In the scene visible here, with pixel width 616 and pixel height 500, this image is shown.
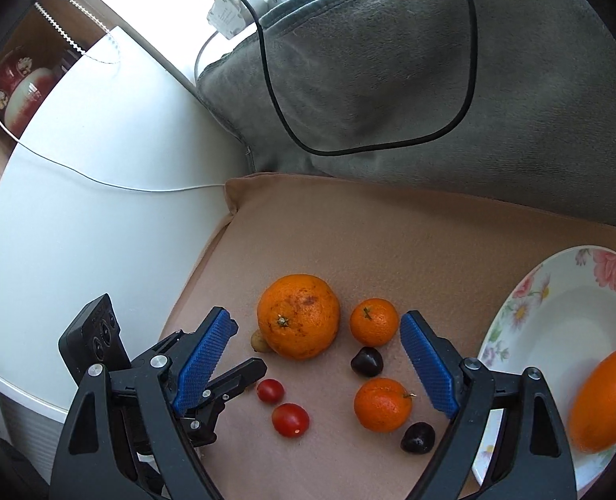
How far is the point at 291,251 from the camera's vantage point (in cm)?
28.1

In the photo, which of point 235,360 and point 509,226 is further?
point 235,360

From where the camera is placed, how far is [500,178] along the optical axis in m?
0.12

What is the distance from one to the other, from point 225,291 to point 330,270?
0.16 meters

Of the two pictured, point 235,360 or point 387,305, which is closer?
point 387,305

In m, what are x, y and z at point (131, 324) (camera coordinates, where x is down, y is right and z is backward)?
(0.122, -0.286, -0.309)

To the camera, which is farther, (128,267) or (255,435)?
(128,267)

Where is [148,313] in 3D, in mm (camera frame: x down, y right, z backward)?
(104, -260, -329)

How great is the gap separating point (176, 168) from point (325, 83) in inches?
10.26

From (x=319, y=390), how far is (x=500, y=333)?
148 millimetres

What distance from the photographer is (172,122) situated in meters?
0.28

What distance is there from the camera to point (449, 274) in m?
0.17

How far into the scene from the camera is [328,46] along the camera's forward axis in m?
0.12

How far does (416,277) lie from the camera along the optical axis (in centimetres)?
18.6

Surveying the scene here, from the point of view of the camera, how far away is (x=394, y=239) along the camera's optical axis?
0.21 meters

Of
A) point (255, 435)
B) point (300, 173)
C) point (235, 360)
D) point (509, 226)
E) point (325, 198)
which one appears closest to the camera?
point (509, 226)

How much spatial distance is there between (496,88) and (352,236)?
0.612 ft

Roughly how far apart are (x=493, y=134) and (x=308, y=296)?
0.567 ft

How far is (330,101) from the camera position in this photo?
17.0 cm

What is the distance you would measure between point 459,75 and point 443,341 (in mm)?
140

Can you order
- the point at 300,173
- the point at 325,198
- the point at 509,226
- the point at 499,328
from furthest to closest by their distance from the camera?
the point at 300,173, the point at 325,198, the point at 509,226, the point at 499,328

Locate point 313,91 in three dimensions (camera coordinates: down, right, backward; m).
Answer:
(-0.127, 0.003, -0.167)

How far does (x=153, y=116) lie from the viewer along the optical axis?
0.849 feet
